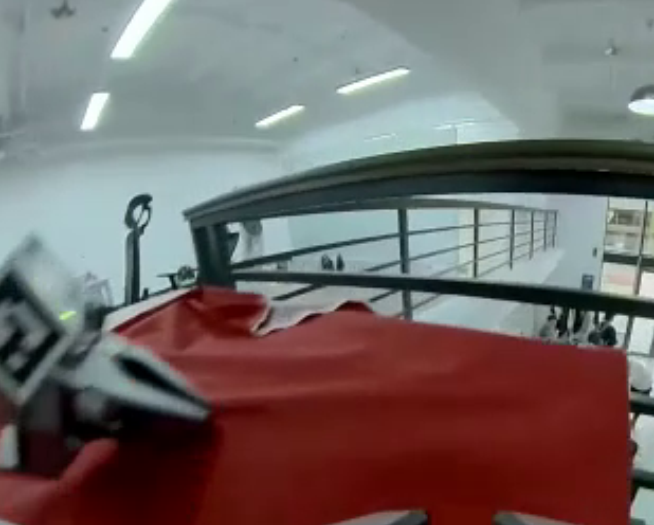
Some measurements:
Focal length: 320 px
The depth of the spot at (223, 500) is 18.5 cm.
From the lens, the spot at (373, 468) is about 18.2 cm away.
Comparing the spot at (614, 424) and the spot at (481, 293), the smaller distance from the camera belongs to the spot at (614, 424).
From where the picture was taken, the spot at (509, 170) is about 43.0 cm away.
